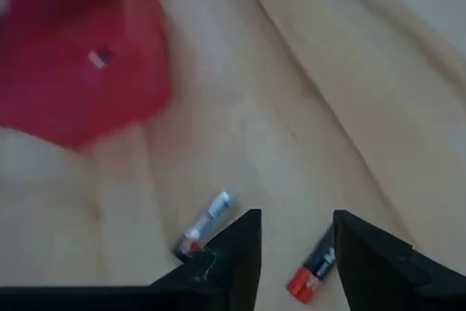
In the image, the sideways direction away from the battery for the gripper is left.
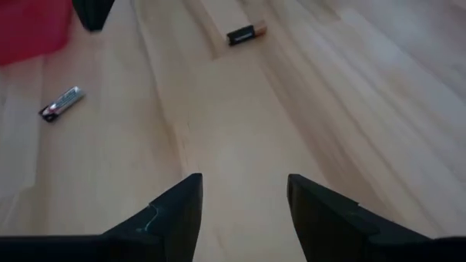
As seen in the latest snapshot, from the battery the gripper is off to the right.
